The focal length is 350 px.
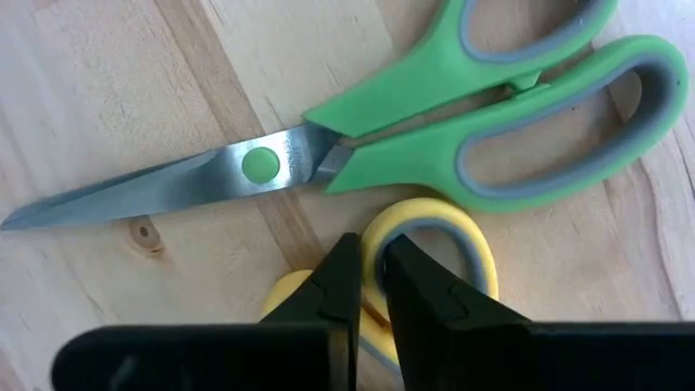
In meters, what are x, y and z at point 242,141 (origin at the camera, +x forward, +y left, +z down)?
(0.098, 0.028, -0.014)

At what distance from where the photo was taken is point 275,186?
100 millimetres

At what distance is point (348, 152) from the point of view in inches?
3.77

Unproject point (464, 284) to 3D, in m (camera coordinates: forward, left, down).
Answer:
(0.073, -0.025, 0.019)

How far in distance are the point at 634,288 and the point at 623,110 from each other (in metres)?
0.059

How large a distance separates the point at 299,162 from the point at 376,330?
5.4 centimetres

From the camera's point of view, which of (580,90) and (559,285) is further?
(559,285)

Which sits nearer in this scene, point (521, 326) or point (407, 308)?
point (521, 326)

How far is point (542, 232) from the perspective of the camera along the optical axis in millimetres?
111

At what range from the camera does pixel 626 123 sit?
0.102 metres

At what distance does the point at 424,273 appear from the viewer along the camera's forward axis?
78mm

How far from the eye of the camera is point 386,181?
9.7 cm

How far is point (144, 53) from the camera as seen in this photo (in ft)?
0.315

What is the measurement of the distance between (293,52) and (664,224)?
0.126 metres

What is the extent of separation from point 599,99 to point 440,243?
6.3 centimetres

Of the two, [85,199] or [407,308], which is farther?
[85,199]

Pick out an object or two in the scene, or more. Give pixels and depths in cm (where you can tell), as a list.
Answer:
- green-handled scissors (436,92): 9.1 cm
- yellow-handled scissors (436,255)

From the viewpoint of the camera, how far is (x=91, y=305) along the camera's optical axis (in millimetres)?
110
